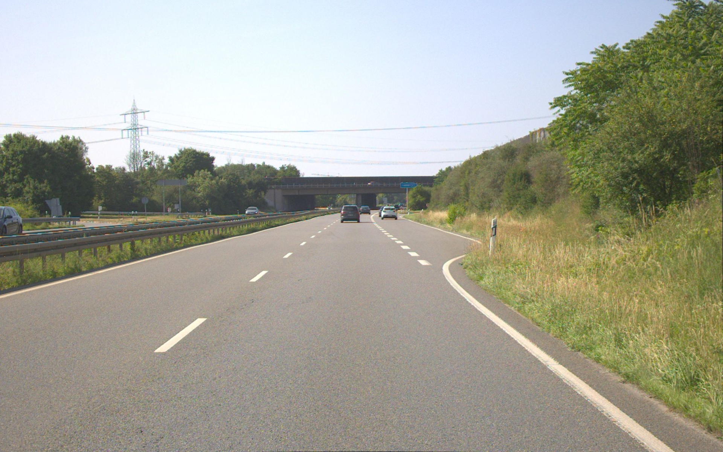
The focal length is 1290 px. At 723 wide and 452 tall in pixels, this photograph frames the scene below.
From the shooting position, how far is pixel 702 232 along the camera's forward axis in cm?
2302

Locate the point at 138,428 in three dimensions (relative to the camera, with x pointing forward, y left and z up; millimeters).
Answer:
(8793, 1504, -1405)

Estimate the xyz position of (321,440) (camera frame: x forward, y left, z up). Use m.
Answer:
(8.39, 0.25, -1.42)

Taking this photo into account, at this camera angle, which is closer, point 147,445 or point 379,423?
point 147,445

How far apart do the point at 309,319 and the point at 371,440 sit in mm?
8774

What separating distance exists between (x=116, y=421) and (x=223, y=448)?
1242 millimetres

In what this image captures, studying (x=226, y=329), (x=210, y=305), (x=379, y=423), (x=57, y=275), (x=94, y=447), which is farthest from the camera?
(x=57, y=275)

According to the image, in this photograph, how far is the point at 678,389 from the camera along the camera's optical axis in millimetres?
9968

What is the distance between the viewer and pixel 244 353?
1330 centimetres

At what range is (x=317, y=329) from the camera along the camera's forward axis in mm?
15701

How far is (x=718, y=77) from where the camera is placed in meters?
32.1

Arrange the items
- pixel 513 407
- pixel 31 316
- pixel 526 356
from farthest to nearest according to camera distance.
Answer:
1. pixel 31 316
2. pixel 526 356
3. pixel 513 407

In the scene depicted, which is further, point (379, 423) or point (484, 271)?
point (484, 271)

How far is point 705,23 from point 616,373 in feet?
96.4

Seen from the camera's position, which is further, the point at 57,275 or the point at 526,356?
the point at 57,275

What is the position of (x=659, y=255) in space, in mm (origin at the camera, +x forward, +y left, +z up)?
(24121, -5622, -627)

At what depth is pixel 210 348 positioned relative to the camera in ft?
44.7

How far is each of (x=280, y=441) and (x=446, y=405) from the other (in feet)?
6.67

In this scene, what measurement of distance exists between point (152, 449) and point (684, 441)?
3.44 metres

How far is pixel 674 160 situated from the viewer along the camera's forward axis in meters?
31.6

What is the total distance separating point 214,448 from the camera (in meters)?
8.18

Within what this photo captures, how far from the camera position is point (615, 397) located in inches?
407

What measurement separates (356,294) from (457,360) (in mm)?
8961
